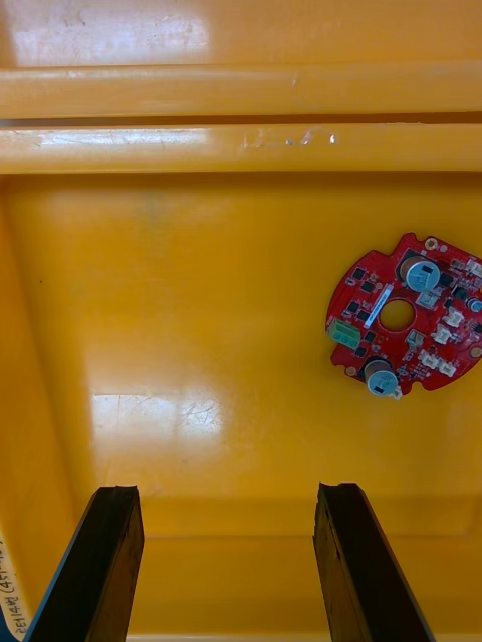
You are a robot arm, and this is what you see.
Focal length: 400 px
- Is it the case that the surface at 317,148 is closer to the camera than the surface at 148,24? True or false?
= True.
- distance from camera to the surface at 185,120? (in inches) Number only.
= 5.2
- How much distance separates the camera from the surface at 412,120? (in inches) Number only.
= 5.2
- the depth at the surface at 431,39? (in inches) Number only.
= 6.9
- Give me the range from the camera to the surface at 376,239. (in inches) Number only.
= 8.3
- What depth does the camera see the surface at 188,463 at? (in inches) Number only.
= 10.8
